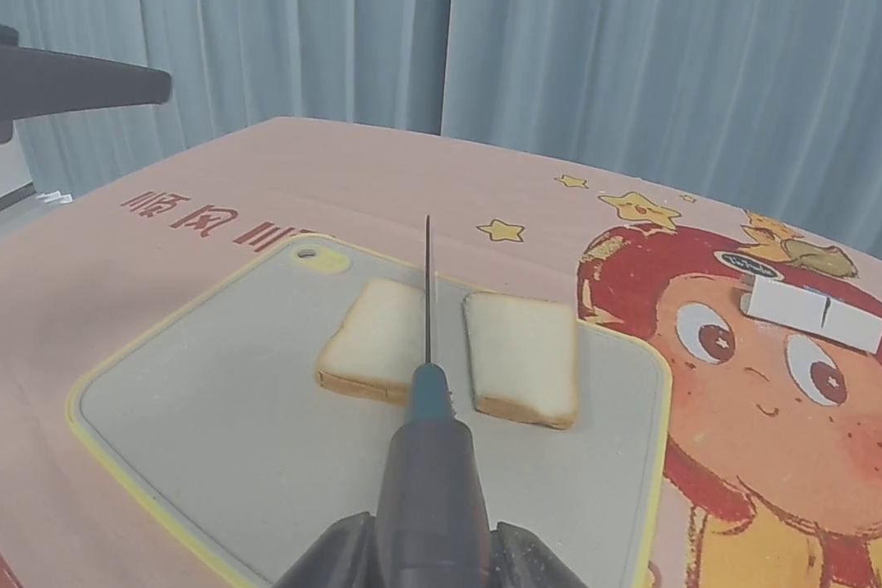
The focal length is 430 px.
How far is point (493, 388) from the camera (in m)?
0.186
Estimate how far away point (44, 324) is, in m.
0.210
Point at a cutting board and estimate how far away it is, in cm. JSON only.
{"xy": [210, 415], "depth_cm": 17.2}
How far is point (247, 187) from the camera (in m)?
0.378
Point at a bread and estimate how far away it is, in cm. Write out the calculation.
Location: (522, 342)
Opposite edges: (470, 361), (577, 359)
Span in the image = √((577 − 470)² + (361 − 359)²) = 107 px
Actual span ≈ 5.2 cm
Depth = focal length × actual span ÷ span in the image = 430 × 5.2 ÷ 107 = 20.9 cm
